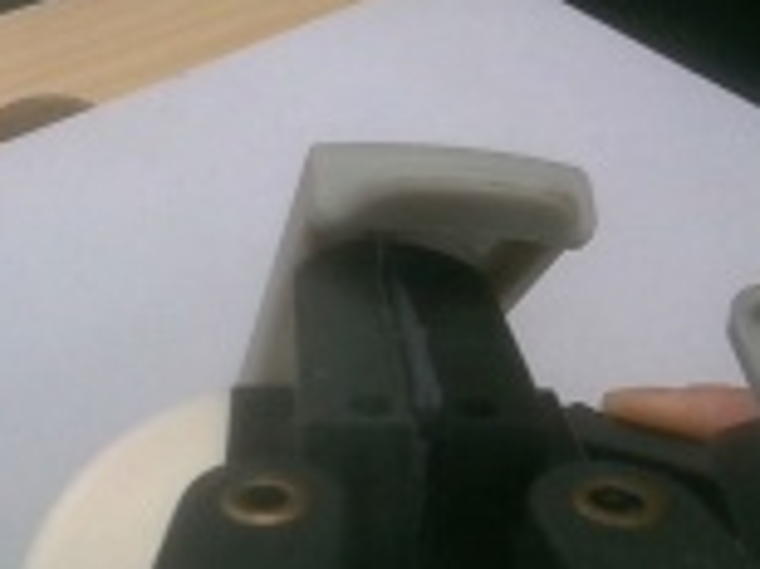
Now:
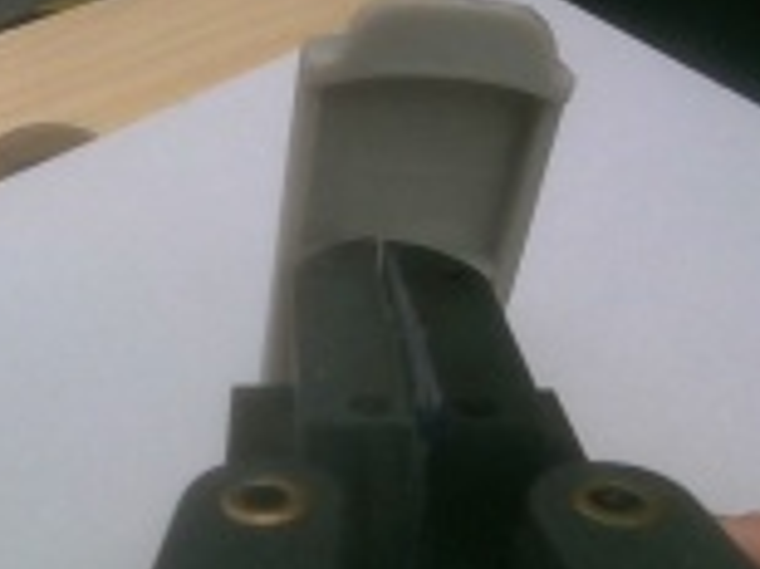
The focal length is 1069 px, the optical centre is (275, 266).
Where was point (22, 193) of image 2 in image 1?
[23, 156]
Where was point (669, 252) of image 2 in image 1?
[641, 220]
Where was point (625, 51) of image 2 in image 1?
[602, 38]
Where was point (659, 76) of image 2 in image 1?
[635, 61]
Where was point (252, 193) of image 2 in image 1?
[242, 159]
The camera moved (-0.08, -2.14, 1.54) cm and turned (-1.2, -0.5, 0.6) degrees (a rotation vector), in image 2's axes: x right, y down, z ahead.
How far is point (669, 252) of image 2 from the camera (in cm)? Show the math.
In image 1: (641, 220)
Lens distortion: small
Corrected for the turn = (641, 220) rotated by (1.2, 0.5, -0.6) degrees = (651, 193)
Parallax in y = 193 − 252 = -59 px
Pixels from centre = 193 − 266 = -73 px
Depth = (focal length × move down − pixels from centre × move ahead) / parallax = (1069 × (-2.14) − (-73) × 1.54) / (-59) = (-2287.66 − (-112.42)) / (-59) = -2175.24 / (-59) = 36.9 cm
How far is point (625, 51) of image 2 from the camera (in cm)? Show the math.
In image 1: (602, 38)
Lens distortion: small
Corrected for the turn = (602, 38) rotated by (1.2, 0.5, -0.6) degrees = (611, 10)
Parallax in y = 10 − 51 = -41 px
Pixels from centre = 10 − 266 = -256 px
Depth = (focal length × move down − pixels from centre × move ahead) / parallax = (1069 × (-2.14) − (-256) × 1.54) / (-41) = (-2287.66 − (-394.24)) / (-41) = -1893.42 / (-41) = 46.2 cm
